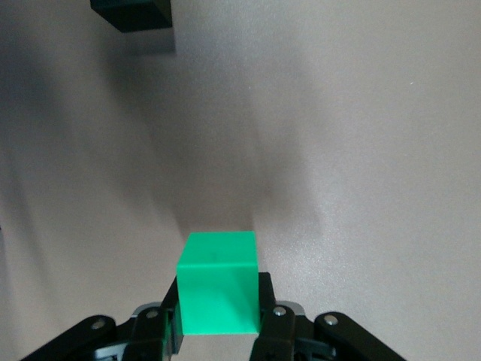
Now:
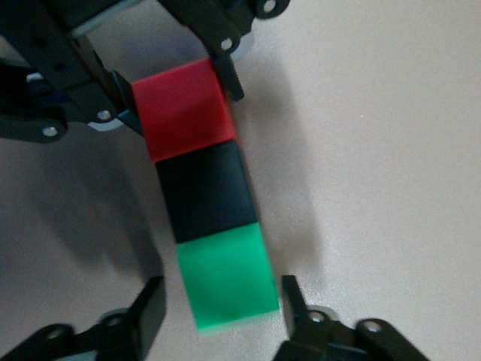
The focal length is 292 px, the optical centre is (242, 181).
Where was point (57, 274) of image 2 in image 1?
[34, 59]
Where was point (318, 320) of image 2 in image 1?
on the gripper
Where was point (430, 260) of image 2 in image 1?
[340, 44]
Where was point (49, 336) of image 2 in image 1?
on the gripper
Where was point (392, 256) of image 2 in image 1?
[307, 40]
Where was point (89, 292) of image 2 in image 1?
[59, 73]
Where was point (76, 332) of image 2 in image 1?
on the gripper
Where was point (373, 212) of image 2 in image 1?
[290, 0]
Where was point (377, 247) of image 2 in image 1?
[294, 32]
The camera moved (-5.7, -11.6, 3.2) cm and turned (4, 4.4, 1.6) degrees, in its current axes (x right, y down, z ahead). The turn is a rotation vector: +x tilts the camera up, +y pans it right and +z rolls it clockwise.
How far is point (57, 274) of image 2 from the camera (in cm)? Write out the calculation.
Same point in image 1: (34, 59)
Lens distortion: small
Corrected for the turn = (34, 59) rotated by (-4, -4.4, -1.6) degrees = (1, 82)
Parallax in y = 82 - 274 = -192 px
Pixels from centre = 82 - 181 = -99 px
Depth = (focal length * move down - pixels from centre * move ahead) / parallax = (292 * (-11.6) - (-99) * 3.2) / (-192) = (-3387.2 - (-316.8)) / (-192) = -3070.4 / (-192) = 16.0 cm
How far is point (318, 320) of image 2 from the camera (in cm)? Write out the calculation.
Same point in image 1: it moves with the camera, so can't triangulate
Depth by eye ~ 11.0 cm
